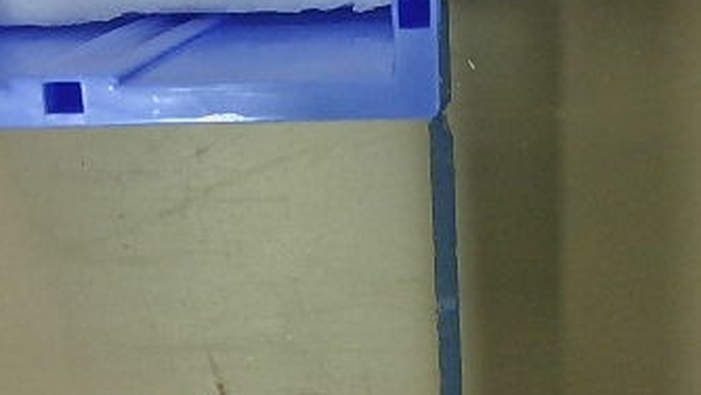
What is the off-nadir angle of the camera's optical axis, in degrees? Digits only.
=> 18
